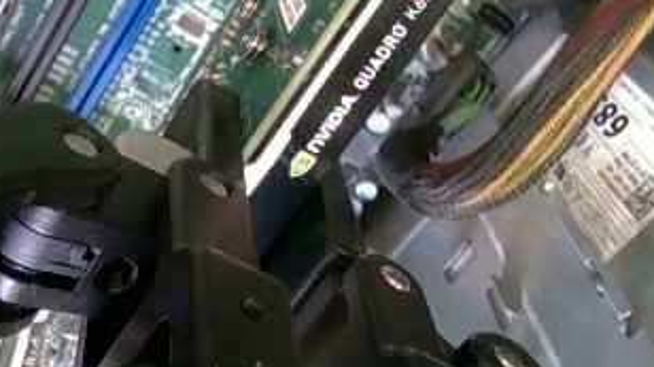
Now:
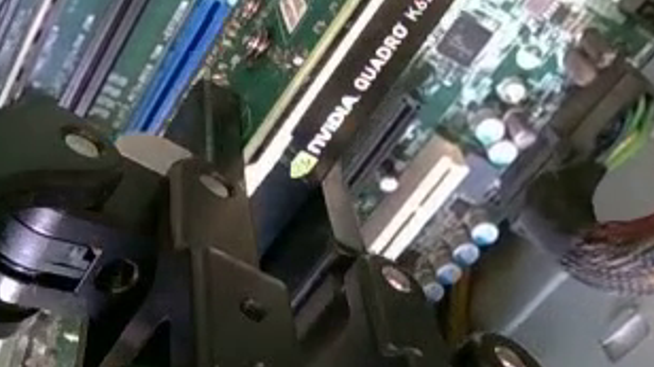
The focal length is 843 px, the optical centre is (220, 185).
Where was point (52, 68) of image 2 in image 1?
[17, 40]
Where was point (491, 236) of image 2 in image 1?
[371, 193]
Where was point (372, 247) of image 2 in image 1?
hidden
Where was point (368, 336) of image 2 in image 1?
on the gripper
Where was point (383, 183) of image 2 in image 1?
hidden
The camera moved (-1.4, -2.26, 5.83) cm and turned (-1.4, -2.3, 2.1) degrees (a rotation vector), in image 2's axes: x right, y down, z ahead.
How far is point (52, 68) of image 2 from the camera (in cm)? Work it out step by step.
Same point in image 1: (17, 40)
Lens distortion: small
With the camera's turn undone = (17, 40) rotated by (1.4, 2.3, -2.1) degrees = (46, 27)
Shift in y = 27 - 68 = -41 px
Pixels from centre = 27 - 185 = -158 px
Depth = (focal length · move down - pixels from centre · move ahead) / shift = (843 · (-2.26) - (-158) · 5.83) / (-41) = (-1905.18 - (-921.14)) / (-41) = -984.04 / (-41) = 24.0 cm
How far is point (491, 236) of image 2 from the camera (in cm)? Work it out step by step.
Same point in image 1: (371, 193)
Lens distortion: small
With the camera's turn undone = (371, 193) rotated by (1.4, 2.3, -2.1) degrees = (406, 166)
Shift in x = 406 - 491 = -85 px
Pixels from centre = 406 - 220 = 186 px
Depth = (focal length · move right - pixels from centre · move ahead) / shift = (843 · (-1.4) - 186 · 5.83) / (-85) = (-1180.2 - 1084.38) / (-85) = -2264.58 / (-85) = 26.6 cm
